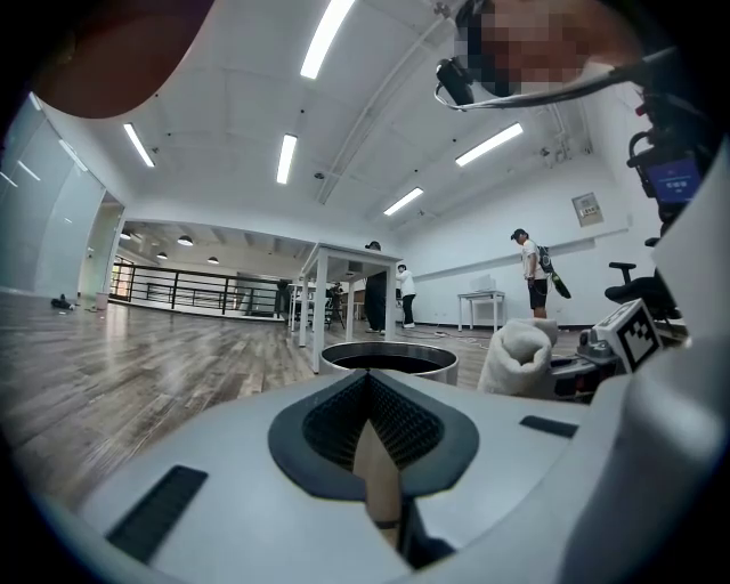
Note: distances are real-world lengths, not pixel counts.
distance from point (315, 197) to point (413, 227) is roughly 3.12 m
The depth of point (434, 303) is 4.59 m.
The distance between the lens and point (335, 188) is 3.99 m.
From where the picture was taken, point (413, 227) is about 5.27 m away.
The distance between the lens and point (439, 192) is 3.73 m.
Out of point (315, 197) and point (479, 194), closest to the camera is point (479, 194).
